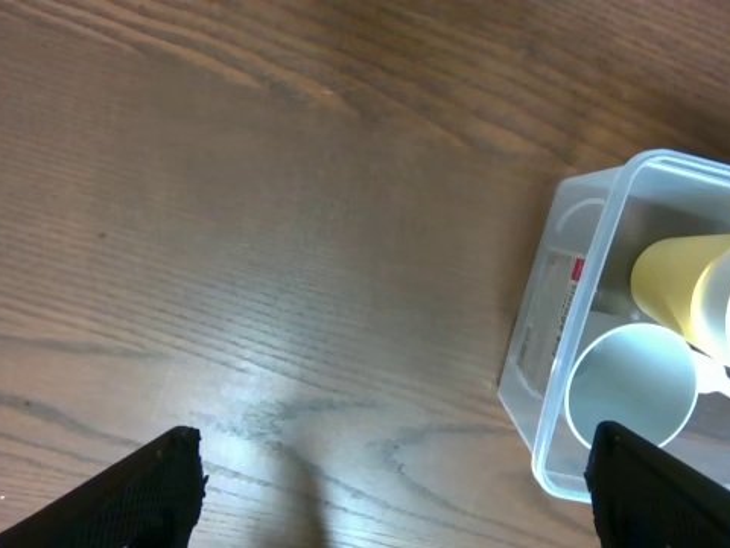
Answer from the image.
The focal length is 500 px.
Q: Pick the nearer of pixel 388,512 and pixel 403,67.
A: pixel 403,67
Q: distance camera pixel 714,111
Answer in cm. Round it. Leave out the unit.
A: 32
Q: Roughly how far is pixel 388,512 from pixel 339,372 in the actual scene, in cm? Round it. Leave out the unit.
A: 11
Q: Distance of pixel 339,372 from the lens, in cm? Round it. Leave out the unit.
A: 34
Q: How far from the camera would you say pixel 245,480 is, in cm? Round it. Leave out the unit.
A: 35
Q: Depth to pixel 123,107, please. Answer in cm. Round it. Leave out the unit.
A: 30
